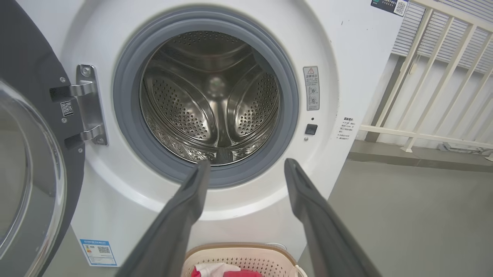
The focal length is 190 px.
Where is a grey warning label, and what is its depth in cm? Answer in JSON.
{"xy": [310, 88], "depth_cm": 34.5}
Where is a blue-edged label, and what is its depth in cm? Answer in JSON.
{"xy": [98, 251], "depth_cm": 46.3}
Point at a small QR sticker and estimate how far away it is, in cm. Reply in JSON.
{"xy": [66, 109], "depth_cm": 26.0}
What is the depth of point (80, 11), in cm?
24.5
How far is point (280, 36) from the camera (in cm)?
29.8
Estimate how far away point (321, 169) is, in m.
0.408
